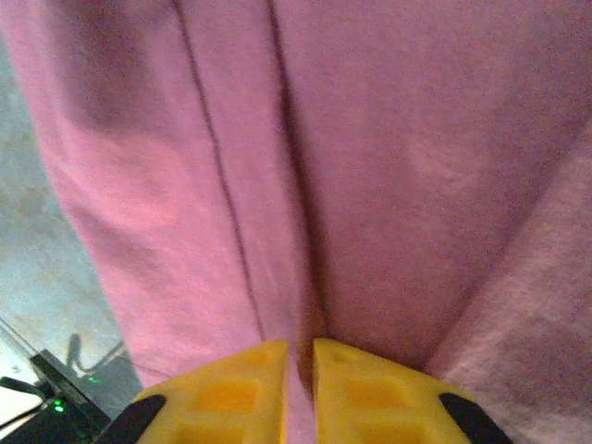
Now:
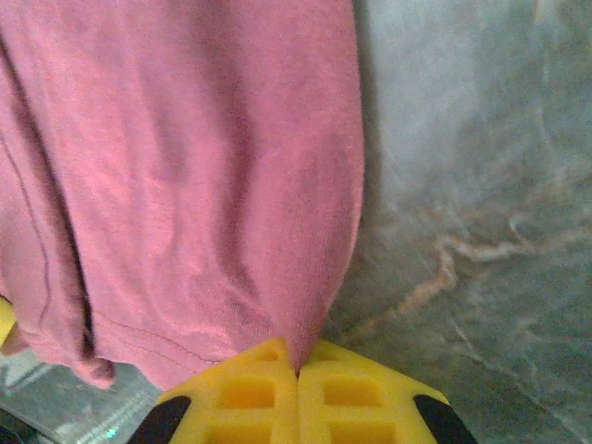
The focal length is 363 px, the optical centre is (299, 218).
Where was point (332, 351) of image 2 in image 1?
on the gripper
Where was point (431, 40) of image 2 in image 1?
out of view
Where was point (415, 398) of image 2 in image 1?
on the gripper
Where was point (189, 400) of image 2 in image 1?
on the gripper
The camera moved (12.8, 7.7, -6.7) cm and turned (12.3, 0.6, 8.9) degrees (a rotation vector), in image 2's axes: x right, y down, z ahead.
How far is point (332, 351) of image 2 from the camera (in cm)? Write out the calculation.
In image 1: it moves with the camera, so can't triangulate
Depth by eye ~ 8.1 cm
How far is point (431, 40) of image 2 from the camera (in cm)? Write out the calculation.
In image 1: out of view, so can't triangulate
Depth by eye ~ 6.1 cm
